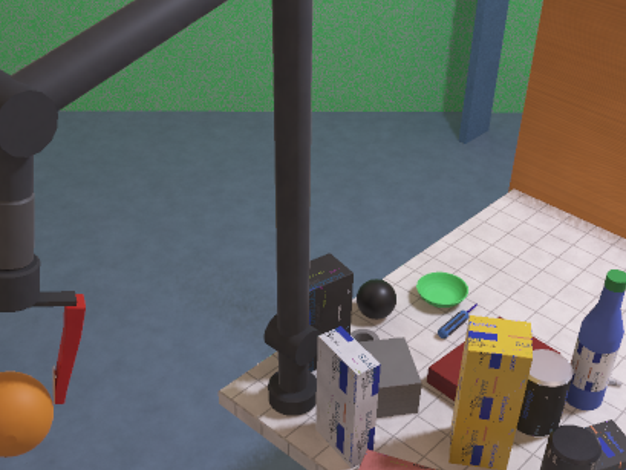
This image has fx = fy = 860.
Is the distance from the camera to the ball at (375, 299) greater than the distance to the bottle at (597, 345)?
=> yes
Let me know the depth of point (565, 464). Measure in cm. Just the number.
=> 102.1
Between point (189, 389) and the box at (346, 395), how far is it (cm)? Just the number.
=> 136.4
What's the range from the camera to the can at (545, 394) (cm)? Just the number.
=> 115.0
